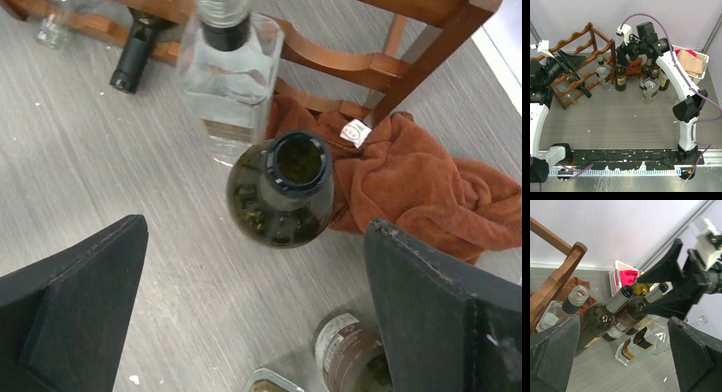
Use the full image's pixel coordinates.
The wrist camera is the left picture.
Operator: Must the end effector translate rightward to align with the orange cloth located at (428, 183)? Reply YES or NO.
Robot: YES
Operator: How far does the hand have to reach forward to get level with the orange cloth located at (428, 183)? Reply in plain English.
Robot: The gripper's remaining advance to be level with the orange cloth located at (428, 183) is 175 millimetres.
